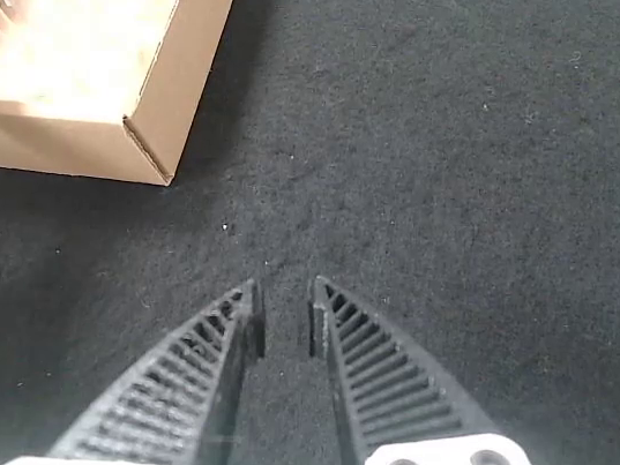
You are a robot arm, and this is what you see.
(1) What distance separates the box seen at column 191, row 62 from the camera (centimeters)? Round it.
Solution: about 26 centimeters
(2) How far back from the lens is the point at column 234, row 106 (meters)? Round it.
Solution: about 0.27 meters
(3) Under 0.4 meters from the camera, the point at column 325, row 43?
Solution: yes
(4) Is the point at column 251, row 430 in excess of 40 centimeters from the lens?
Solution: no
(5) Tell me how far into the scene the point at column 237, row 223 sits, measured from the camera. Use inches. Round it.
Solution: about 9 inches
